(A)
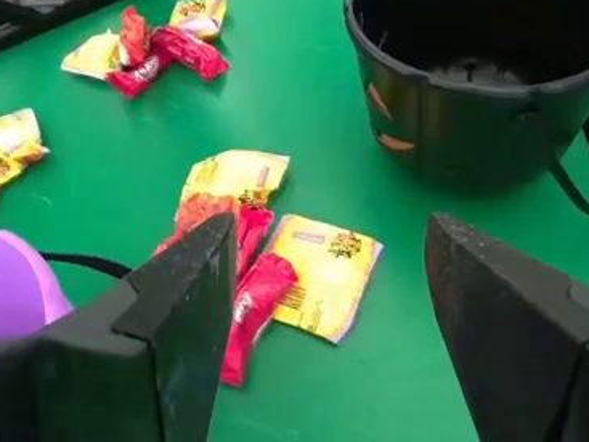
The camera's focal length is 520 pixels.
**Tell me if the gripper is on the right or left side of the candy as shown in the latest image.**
right

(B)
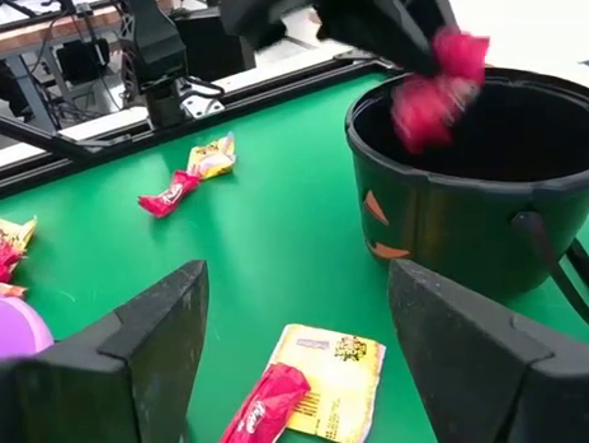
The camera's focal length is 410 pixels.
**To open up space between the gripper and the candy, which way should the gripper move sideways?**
right

